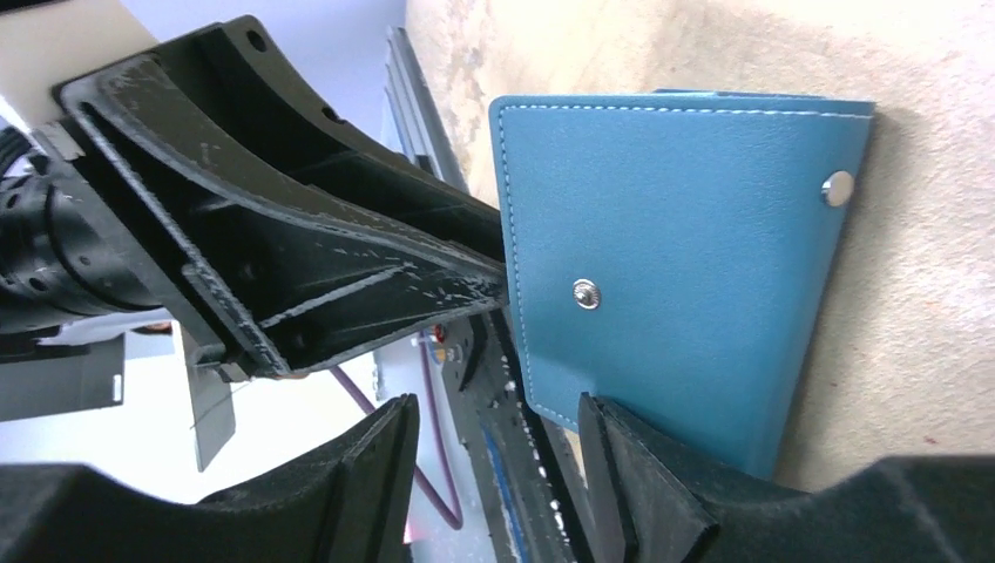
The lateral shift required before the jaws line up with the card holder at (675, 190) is 3.8 centimetres right.
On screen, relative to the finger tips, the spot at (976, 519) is lower.
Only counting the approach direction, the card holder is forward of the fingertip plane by 0.8 centimetres.
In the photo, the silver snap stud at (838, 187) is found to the right of the gripper.
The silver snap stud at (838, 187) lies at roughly 9.2 centimetres from the camera.
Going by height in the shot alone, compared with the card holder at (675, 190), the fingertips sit lower.
